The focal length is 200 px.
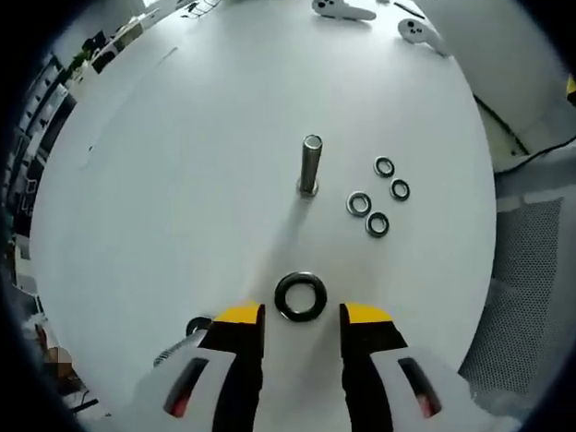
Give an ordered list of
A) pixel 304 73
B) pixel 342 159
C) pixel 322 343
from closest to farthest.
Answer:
pixel 322 343 < pixel 342 159 < pixel 304 73

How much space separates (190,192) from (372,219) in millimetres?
145

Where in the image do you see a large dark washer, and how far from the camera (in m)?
(300,296), 0.125 m

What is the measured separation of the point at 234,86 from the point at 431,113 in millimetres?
228

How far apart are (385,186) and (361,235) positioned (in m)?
0.05

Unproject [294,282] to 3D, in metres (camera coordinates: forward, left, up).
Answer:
(0.126, -0.004, -0.045)

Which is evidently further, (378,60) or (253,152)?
(378,60)

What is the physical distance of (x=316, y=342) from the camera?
0.383 ft

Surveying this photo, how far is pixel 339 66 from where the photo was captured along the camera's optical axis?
178 millimetres

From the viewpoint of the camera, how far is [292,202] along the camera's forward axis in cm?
14.0

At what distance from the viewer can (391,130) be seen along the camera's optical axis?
0.15 meters

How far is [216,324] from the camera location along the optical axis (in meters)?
0.08

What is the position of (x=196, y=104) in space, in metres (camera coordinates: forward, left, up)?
(0.172, 0.102, 0.121)

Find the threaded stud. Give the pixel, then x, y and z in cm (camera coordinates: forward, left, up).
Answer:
(310, 165), at (10.0, -1.2, 2.6)

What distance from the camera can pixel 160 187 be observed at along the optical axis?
5.93 inches

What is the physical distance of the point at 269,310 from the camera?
124mm

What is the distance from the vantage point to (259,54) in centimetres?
19.1

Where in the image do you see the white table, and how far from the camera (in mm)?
(174, 178), 151 mm

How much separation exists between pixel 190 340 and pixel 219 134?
0.16 metres

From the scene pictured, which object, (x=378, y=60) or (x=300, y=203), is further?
(x=378, y=60)
